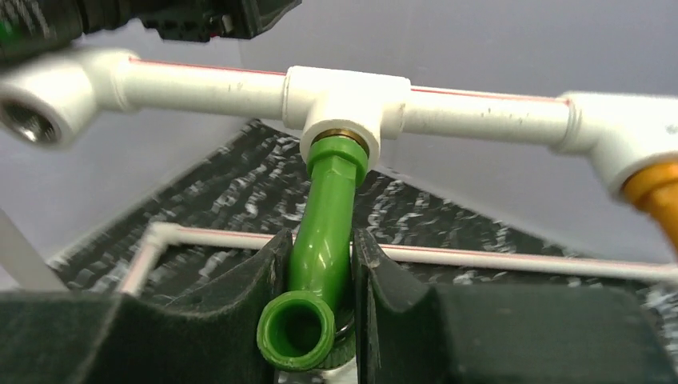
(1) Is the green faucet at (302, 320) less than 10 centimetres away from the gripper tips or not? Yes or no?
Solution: yes
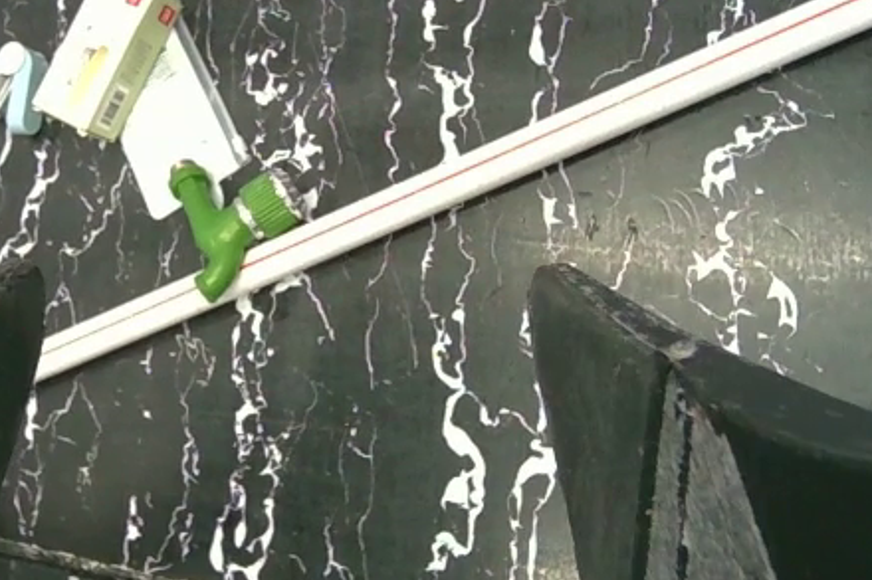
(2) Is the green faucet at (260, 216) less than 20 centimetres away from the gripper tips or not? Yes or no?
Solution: no
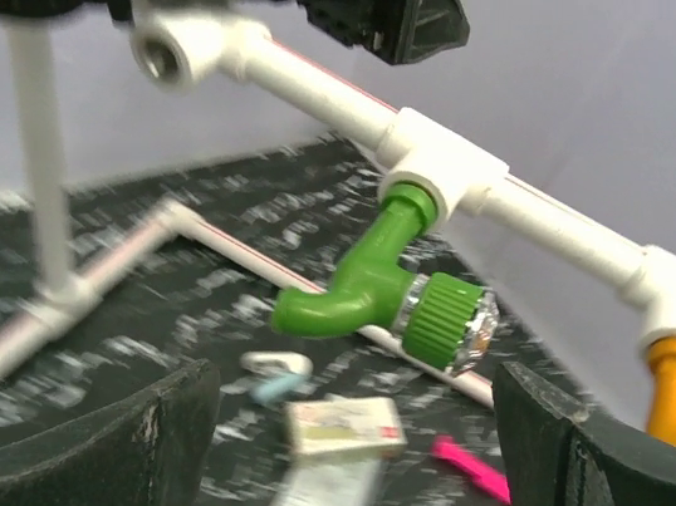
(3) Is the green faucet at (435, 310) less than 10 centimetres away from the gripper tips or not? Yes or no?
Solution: yes
